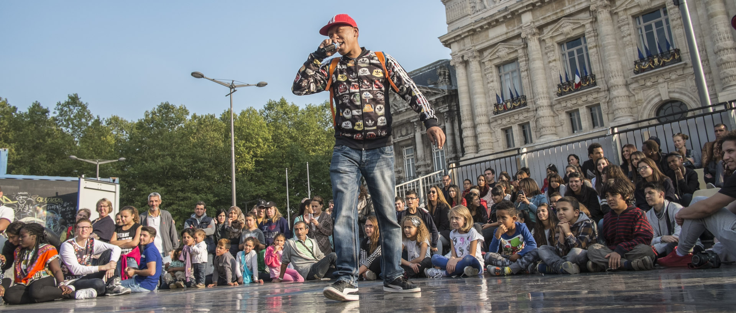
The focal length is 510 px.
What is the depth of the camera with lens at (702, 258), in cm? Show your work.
Opposite edges: (687, 264), (721, 264)
Actual size ≈ 31.3 cm
Size in pixels = 721 - 687 = 34 px
Depth = focal length × actual size / size in pixels = 510 × 31.3 / 34 = 469.5 cm
